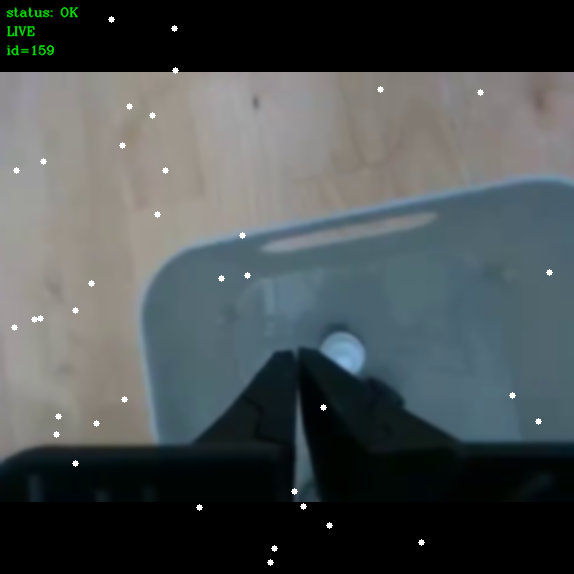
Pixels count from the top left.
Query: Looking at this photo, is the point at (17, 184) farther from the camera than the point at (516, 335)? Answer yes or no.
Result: yes
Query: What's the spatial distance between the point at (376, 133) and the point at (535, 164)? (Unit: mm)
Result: 66 millimetres
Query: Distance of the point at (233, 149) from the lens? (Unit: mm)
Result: 186 millimetres or so.
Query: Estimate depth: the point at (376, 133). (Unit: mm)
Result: 177 millimetres, roughly.
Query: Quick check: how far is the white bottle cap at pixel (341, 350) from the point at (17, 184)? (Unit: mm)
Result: approx 195 millimetres
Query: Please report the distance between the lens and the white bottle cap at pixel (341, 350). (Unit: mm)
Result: Estimated at 164 millimetres.
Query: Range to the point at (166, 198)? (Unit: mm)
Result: 191 millimetres or so.
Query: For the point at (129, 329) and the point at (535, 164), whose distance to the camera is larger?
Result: The point at (129, 329).
